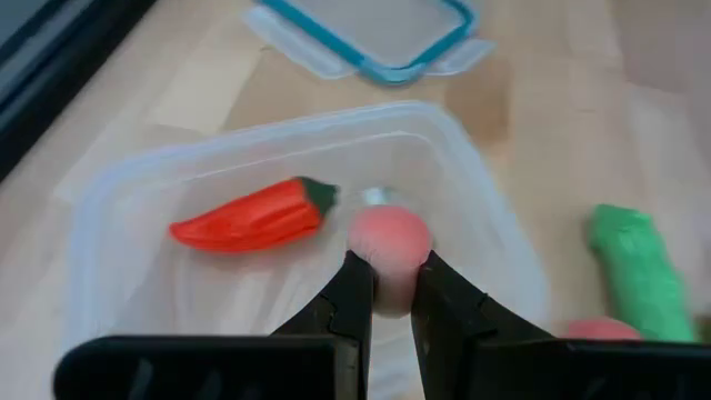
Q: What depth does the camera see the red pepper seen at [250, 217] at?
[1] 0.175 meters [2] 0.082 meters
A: 1
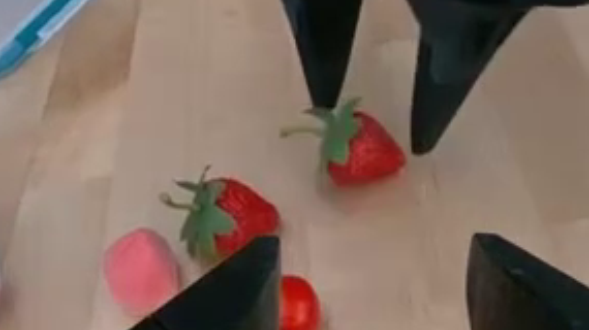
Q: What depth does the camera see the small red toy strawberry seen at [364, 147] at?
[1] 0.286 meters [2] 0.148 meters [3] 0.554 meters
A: 1
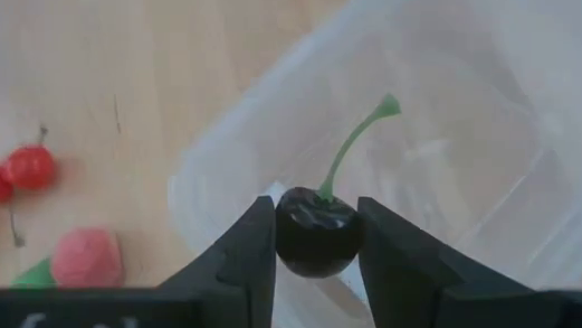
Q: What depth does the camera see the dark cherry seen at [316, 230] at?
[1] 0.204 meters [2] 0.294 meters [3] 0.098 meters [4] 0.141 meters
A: 3
